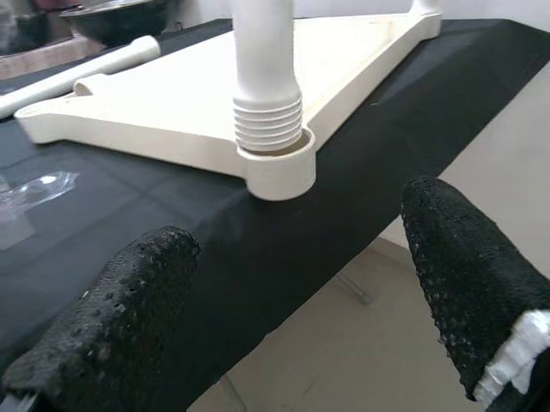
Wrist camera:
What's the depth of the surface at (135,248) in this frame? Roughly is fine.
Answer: Roughly 8 cm from the viewpoint.
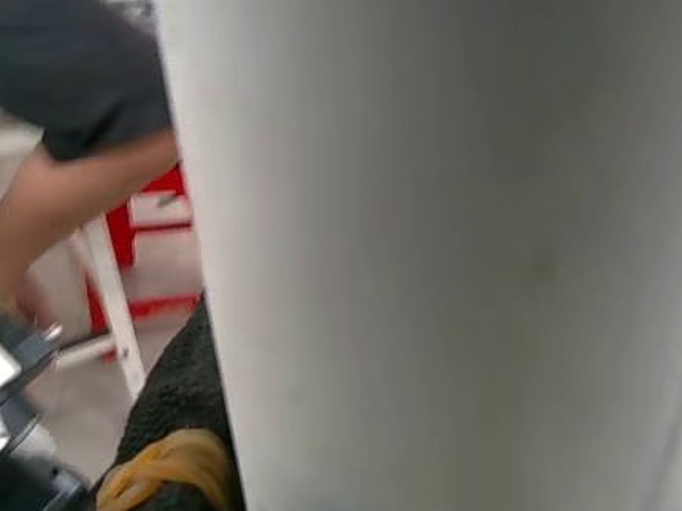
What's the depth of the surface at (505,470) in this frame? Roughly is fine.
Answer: Roughly 6 cm from the viewpoint.
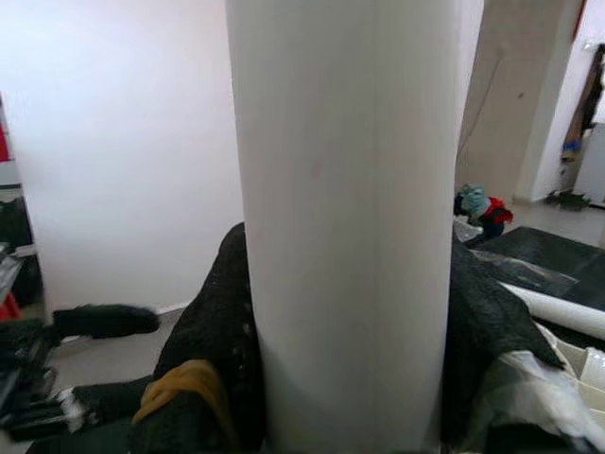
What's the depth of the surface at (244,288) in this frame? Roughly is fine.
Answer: Roughly 7 cm from the viewpoint.
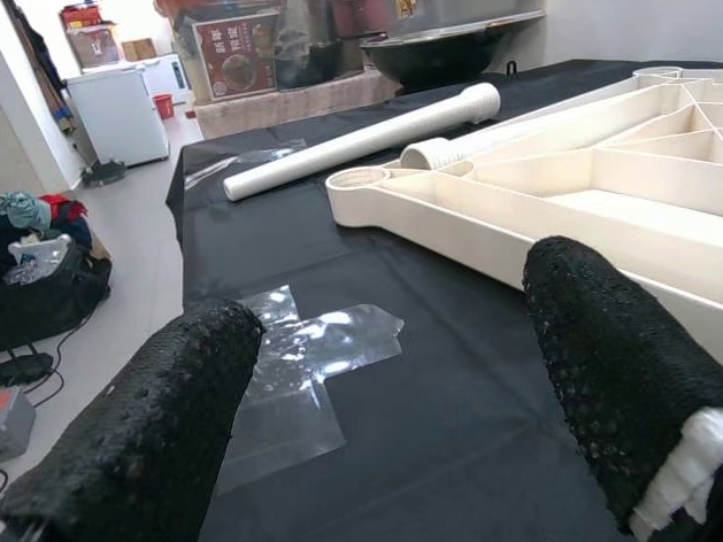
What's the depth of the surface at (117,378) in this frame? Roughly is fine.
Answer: Roughly 7 cm from the viewpoint.
